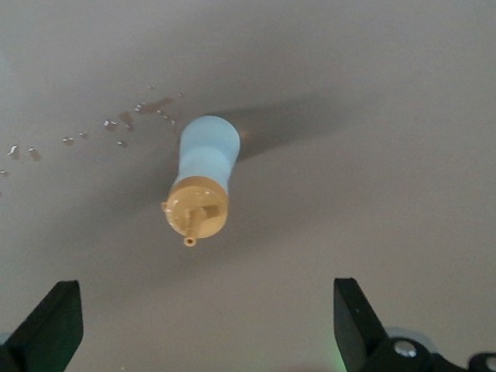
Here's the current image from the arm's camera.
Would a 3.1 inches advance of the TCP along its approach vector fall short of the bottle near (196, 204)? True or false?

True

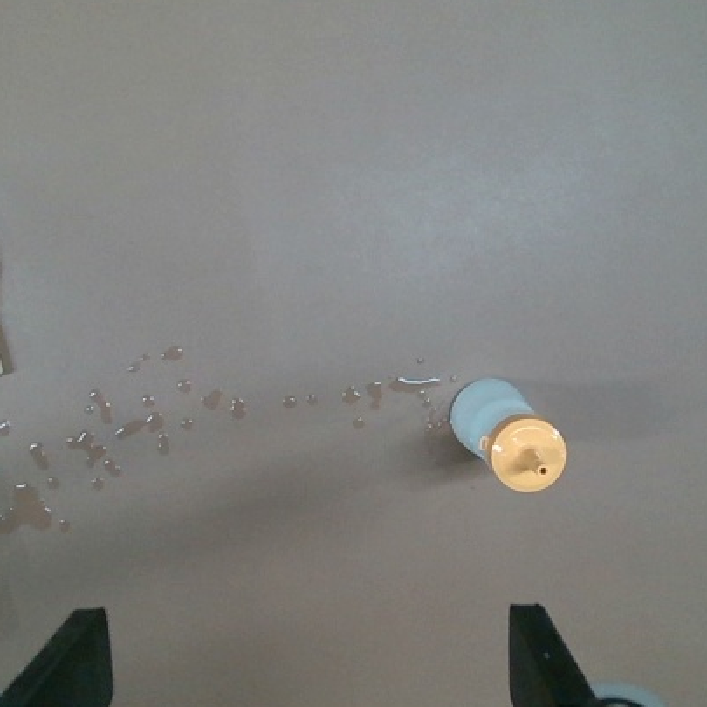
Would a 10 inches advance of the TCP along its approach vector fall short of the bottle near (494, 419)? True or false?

True

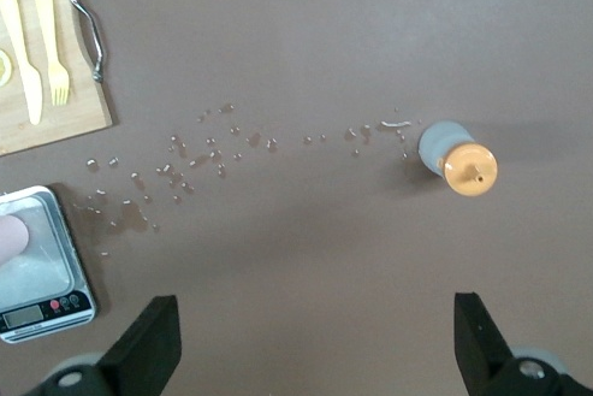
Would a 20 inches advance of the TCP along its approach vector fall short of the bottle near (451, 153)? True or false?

False

